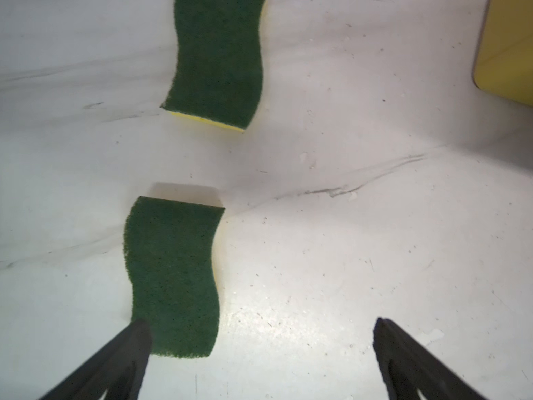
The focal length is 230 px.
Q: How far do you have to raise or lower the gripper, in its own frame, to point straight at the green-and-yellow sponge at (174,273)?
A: Down: 1.4 inches
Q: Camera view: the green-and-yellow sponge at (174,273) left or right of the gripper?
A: Left
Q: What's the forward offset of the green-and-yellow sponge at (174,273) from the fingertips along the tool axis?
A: 2.7 inches
